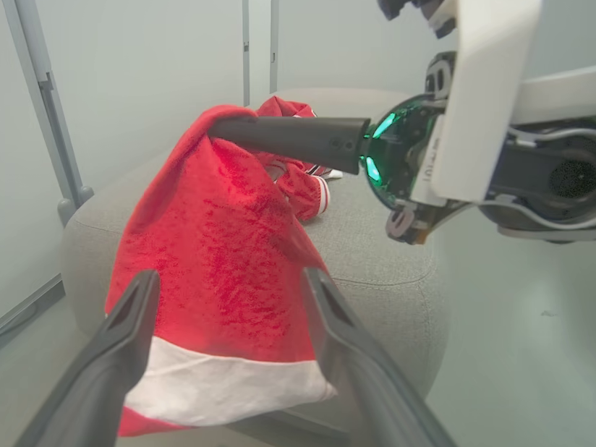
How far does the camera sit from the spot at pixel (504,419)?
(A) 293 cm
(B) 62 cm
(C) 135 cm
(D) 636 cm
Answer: B
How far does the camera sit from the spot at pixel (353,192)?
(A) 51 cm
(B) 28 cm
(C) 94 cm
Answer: A
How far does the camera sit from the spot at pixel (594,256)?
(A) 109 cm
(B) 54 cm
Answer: A
